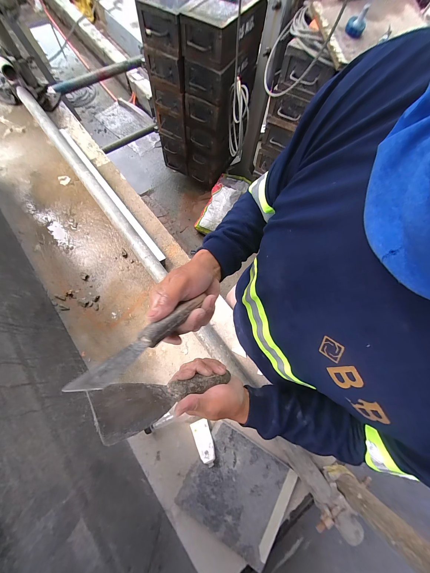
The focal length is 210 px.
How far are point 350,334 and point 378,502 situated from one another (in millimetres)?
479

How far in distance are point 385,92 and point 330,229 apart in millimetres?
115

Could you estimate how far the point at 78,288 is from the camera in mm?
695

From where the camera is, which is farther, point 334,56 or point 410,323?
point 334,56

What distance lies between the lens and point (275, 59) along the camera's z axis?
96.6cm

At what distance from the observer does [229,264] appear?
13.86 inches

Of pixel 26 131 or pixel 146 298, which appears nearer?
pixel 146 298

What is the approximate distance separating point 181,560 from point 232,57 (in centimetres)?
181.1

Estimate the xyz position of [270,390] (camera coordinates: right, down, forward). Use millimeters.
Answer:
(93, 174, 355)

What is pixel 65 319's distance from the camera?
25.99 inches

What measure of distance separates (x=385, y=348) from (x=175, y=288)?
8.23 inches

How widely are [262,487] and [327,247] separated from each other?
24.63 inches

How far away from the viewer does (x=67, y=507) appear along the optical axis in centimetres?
31.0

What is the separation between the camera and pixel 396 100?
17.0cm

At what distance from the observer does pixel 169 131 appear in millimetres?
1434

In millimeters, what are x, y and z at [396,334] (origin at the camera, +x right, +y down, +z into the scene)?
(145, 38, 169)

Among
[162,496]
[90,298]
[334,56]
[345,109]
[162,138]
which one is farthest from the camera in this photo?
[162,138]

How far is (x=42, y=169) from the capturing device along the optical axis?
2.857 feet

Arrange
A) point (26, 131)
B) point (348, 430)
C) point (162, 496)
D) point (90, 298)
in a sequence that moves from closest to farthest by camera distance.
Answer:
point (348, 430) < point (162, 496) < point (90, 298) < point (26, 131)

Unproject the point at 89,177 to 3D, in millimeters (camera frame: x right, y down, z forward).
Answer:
(-454, -394, 768)

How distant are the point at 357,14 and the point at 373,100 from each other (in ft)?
3.635

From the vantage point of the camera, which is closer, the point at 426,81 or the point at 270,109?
the point at 426,81

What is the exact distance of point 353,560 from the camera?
0.581 m
